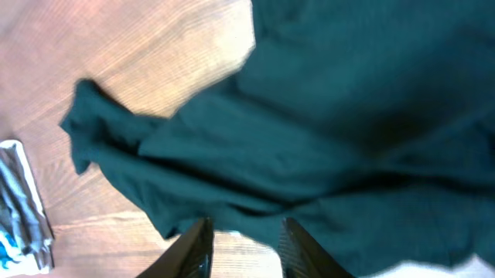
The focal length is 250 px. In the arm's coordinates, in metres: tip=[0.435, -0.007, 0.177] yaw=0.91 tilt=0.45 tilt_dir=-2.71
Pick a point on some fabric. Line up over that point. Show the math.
Fabric: at (337, 139)
Spot straight below the gripper: (310, 142)
Offset right in the picture ~ 0.023 m
Offset up in the picture ~ 0.005 m
Picture right, in the arm's axes = (cos(yaw), sin(yaw)) = (cos(0.91), sin(0.91)) = (0.614, 0.790)
Picture up, in the arm's axes = (-sin(yaw), cos(yaw)) = (-0.790, 0.614)
Move = offset right * picture right + offset up * picture up = 0.023 * (0.614, 0.790) + 0.005 * (-0.790, 0.614) = (0.010, 0.021) m
New position = tip + move = (0.435, -0.007) + (0.010, 0.021) = (0.445, 0.014) m
Length of the move = sqrt(0.010**2 + 0.021**2) = 0.023 m
Lined up to begin with (within 0.02 m)? 0.023 >= 0.02, so no
